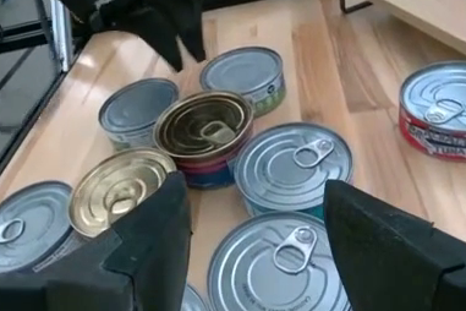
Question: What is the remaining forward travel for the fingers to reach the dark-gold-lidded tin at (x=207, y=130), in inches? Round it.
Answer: Around 8 in forward.

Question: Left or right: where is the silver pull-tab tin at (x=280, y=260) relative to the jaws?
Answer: Should be right.

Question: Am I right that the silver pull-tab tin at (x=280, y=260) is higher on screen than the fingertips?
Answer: No.

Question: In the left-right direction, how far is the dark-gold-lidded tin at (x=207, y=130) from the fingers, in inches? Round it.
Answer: About 1 in to the left.

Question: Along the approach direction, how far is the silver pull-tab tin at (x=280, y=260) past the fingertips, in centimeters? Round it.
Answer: Estimated 10 cm.

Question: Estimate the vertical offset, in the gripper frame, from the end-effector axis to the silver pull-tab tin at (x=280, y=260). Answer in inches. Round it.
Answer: Shift 4 in down.

